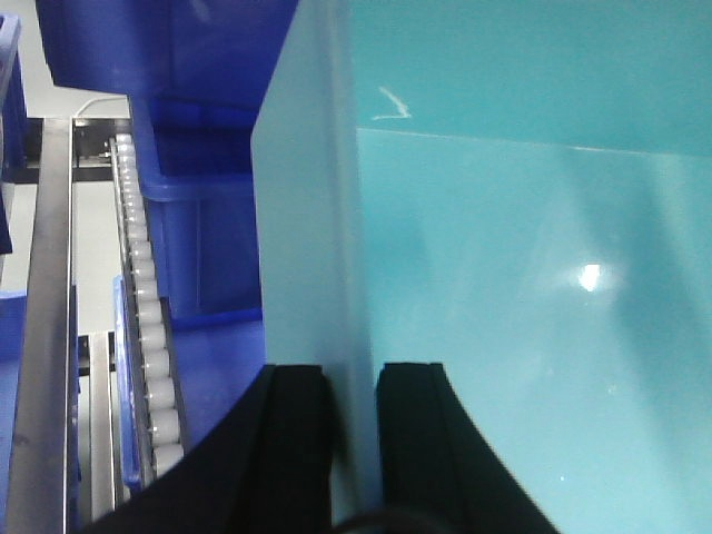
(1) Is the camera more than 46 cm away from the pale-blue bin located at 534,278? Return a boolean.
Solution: False
